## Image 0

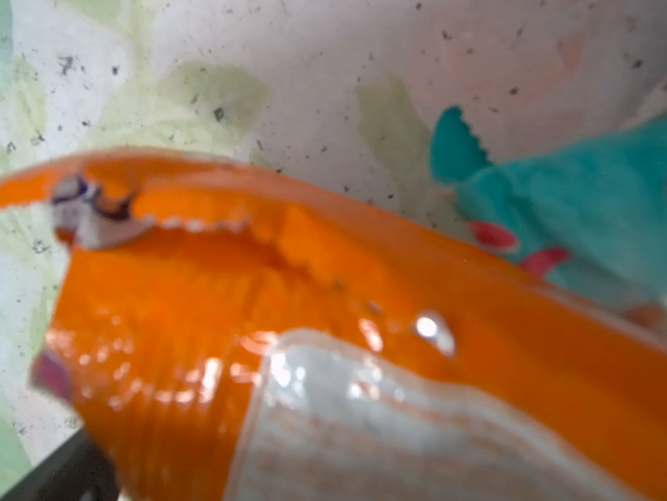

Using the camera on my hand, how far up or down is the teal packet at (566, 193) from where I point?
up 67 millimetres
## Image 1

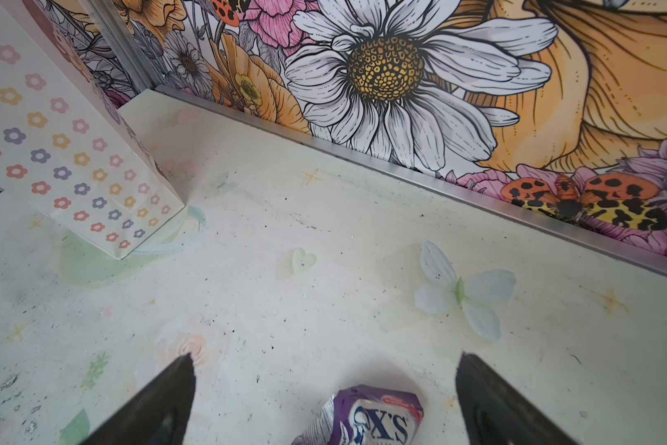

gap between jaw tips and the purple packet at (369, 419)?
approx. 160 millimetres
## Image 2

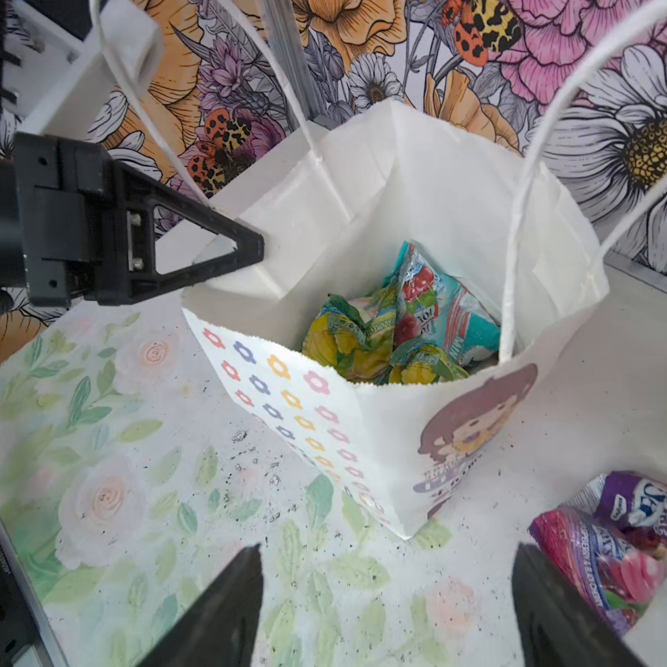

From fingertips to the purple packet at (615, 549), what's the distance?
approx. 264 millimetres
